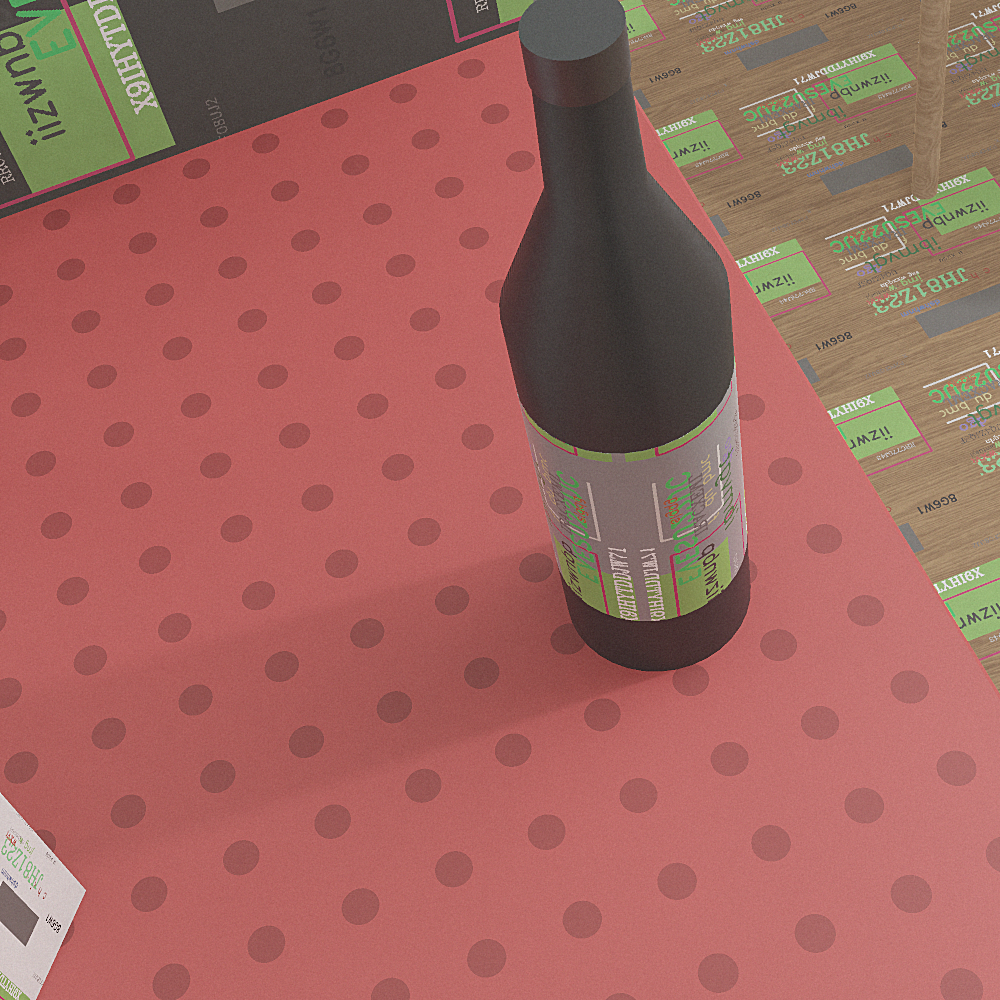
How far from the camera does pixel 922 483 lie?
68.93 inches

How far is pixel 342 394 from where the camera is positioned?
826 millimetres

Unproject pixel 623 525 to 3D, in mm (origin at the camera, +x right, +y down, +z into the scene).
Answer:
(44, 9, 633)

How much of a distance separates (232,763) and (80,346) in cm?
24.9

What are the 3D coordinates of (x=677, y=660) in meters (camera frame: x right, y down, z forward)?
(0.071, 0.064, 0.713)

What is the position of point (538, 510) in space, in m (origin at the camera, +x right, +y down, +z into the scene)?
(0.017, 0.005, 0.772)

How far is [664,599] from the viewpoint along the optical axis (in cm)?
67.4

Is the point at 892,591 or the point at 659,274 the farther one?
the point at 892,591

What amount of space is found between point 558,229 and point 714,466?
12.0cm

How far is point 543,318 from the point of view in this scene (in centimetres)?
56.5

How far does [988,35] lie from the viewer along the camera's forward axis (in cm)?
208.5

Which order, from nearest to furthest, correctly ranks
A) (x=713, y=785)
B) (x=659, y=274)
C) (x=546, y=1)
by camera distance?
(x=546, y=1)
(x=659, y=274)
(x=713, y=785)

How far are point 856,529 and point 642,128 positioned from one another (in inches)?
10.24

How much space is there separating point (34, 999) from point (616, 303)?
35.1 cm

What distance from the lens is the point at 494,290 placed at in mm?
848

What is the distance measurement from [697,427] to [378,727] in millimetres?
206

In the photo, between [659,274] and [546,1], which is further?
[659,274]

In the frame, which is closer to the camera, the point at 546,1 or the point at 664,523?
the point at 546,1

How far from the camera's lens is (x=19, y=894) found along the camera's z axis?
0.654 meters

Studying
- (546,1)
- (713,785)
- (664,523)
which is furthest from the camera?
(713,785)

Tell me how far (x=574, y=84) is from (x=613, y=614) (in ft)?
0.827

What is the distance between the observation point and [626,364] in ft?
1.849

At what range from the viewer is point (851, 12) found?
2.142 m
